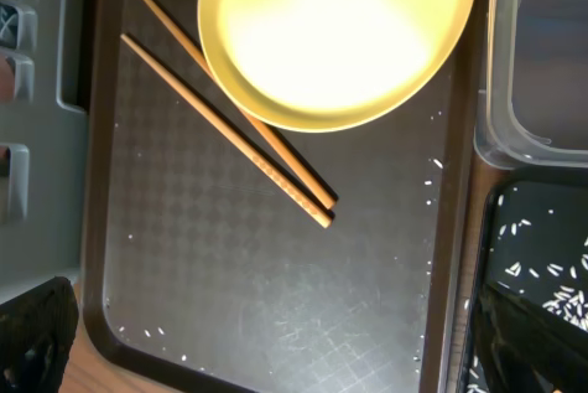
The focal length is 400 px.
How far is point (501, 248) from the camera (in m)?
0.237
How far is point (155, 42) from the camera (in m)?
0.337
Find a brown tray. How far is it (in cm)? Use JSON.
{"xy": [290, 310], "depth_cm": 29.2}
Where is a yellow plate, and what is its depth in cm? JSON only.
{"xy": [331, 21], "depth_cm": 27.7}
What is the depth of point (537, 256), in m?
0.229
